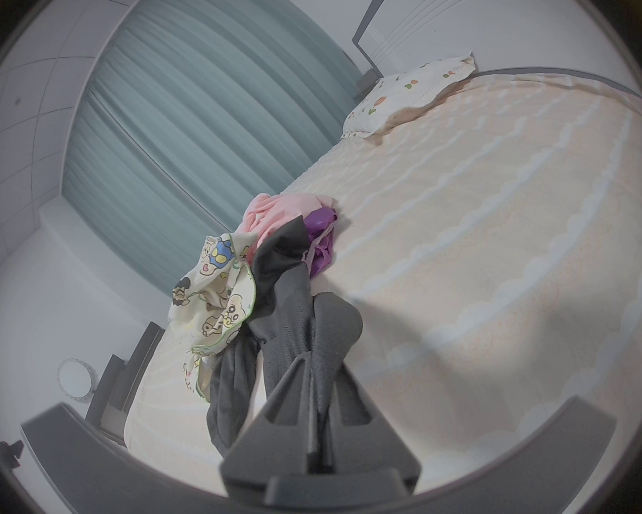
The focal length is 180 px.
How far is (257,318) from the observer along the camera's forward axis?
20.8 cm

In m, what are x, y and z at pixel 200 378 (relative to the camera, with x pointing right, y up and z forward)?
(-0.171, -0.175, 0.203)

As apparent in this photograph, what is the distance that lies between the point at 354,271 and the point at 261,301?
12.1 cm

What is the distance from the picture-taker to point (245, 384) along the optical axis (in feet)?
0.585

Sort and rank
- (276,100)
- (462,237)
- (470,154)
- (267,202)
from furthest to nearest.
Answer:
(276,100), (267,202), (470,154), (462,237)

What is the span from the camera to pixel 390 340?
129 millimetres

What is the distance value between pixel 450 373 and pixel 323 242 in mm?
224

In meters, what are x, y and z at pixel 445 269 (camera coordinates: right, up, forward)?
(0.102, -0.010, 0.135)

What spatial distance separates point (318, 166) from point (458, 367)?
921 millimetres

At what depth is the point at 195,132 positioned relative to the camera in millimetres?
1119

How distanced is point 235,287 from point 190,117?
1.676 meters

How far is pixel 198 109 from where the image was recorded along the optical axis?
1.015 m

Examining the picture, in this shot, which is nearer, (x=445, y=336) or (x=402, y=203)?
(x=445, y=336)

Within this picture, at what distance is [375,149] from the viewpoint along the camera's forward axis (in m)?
0.447

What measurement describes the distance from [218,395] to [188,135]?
1.778 metres

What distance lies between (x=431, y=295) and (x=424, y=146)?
29.7cm

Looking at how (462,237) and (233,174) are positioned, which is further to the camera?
(233,174)

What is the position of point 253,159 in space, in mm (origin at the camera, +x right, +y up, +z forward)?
(-537, 779, 1319)

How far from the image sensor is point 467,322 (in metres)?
0.100

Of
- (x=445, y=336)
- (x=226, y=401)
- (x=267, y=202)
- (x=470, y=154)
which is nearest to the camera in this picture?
(x=445, y=336)

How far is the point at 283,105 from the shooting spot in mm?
1109

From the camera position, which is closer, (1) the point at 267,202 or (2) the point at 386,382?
(2) the point at 386,382

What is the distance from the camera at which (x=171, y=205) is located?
1.449m
